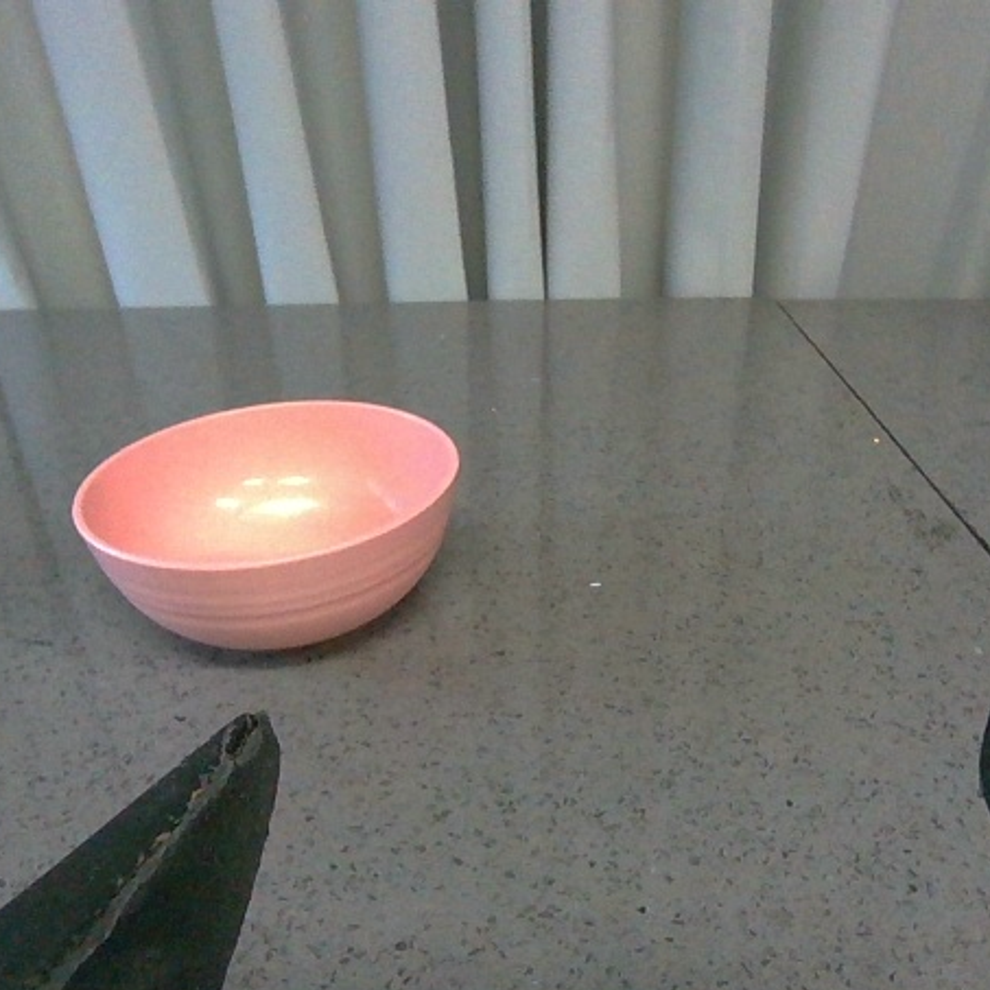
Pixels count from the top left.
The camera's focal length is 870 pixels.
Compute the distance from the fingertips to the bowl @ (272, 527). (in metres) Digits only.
0.303

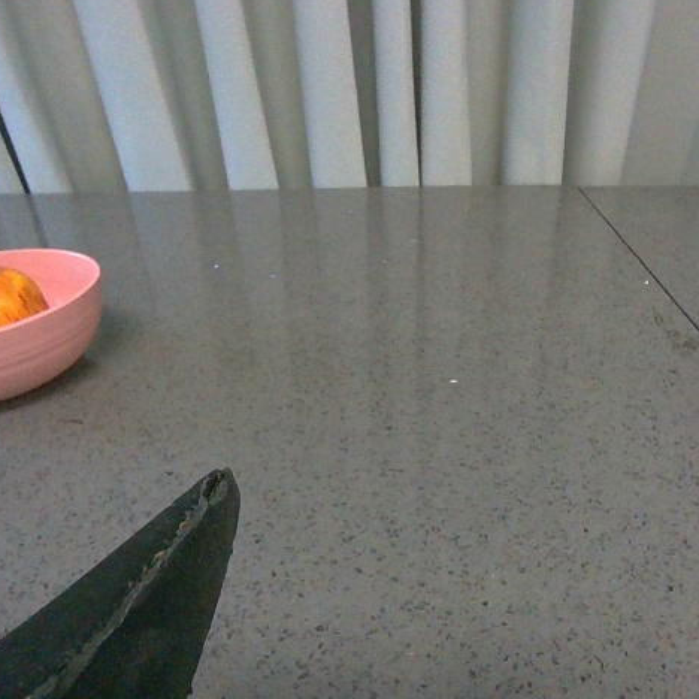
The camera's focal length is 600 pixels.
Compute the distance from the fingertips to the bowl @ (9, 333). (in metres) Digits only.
0.284

